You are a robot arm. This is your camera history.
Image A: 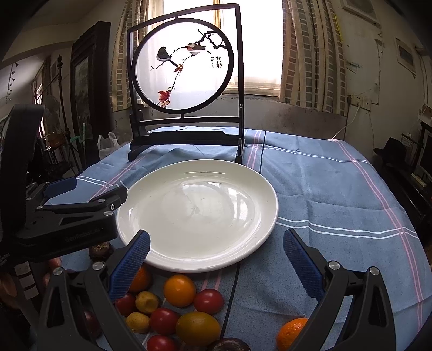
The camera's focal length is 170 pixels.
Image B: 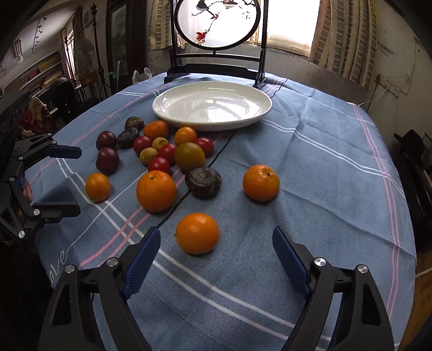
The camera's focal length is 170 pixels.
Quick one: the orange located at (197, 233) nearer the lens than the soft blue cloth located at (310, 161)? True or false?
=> true
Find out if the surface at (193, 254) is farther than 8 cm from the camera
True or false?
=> true
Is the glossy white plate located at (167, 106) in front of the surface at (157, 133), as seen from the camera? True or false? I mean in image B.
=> false
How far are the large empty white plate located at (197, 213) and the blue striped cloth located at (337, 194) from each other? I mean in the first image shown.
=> About 29.4 cm apart.
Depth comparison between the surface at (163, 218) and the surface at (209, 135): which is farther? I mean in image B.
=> The more distant is the surface at (209, 135).
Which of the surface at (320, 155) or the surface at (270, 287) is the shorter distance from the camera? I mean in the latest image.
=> Pretty sure it's the surface at (270, 287).
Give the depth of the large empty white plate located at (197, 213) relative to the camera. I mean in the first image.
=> The depth is 26.5 cm.
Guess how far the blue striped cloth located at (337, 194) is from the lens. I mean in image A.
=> It's about 28.9 cm away.
